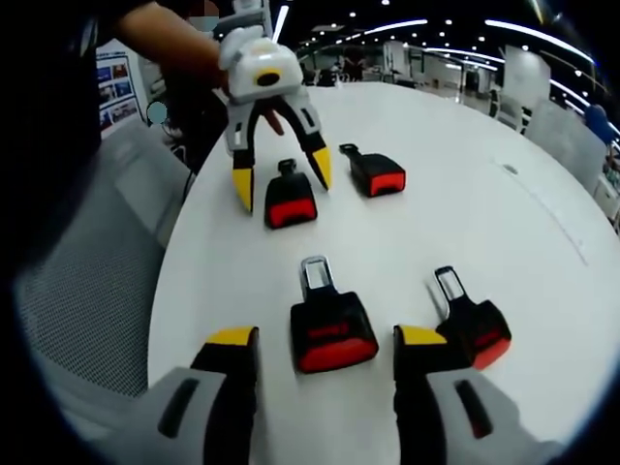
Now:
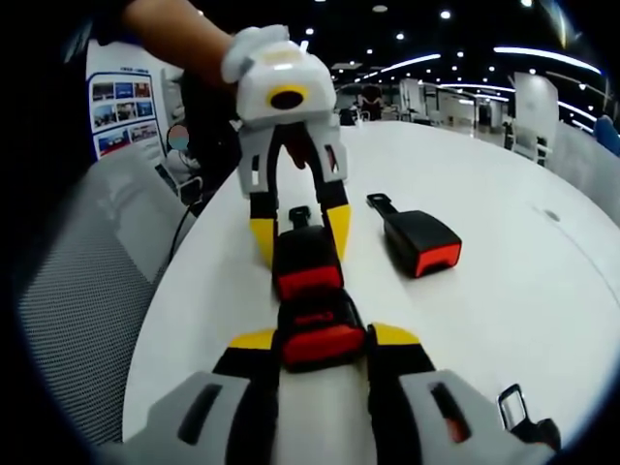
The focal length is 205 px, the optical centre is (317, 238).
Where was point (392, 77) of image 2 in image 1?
[376, 39]
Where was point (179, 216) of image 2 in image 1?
[182, 175]
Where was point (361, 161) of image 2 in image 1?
[337, 119]
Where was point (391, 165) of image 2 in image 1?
[364, 121]
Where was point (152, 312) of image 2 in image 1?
[170, 247]
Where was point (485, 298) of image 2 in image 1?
[428, 213]
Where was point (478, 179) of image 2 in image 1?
[442, 134]
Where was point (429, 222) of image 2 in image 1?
[383, 160]
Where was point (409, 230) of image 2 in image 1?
[366, 163]
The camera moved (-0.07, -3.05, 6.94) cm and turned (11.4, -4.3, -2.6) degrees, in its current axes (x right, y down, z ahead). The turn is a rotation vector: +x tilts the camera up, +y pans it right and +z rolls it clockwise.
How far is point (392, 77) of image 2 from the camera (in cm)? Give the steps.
Same point in image 1: (376, 39)
Lens distortion: too large to triangulate
Depth by eye ≈ 443.1 cm
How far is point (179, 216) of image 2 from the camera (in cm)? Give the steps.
Same point in image 1: (182, 175)
Lens distortion: too large to triangulate
Depth by eye ≈ 28.8 cm
